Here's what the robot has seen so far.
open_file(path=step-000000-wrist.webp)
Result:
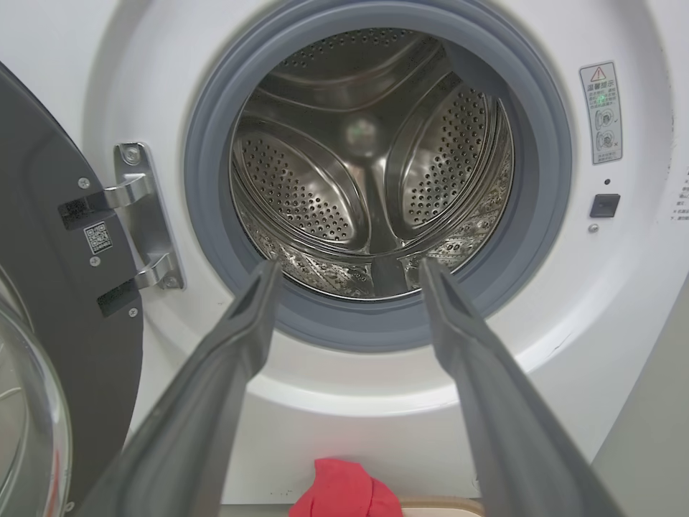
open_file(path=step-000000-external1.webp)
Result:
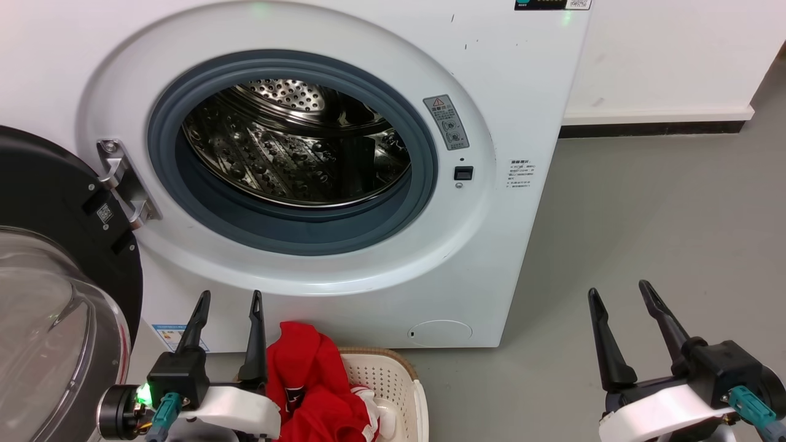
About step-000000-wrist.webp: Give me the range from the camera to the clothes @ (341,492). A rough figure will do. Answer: 41 cm
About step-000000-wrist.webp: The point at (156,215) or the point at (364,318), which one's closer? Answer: the point at (156,215)
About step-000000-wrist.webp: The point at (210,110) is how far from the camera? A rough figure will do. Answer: 28 cm
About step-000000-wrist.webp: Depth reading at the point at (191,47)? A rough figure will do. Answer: 26 cm
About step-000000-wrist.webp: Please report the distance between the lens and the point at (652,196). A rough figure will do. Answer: 29 cm
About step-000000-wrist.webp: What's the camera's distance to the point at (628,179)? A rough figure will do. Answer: 30 cm
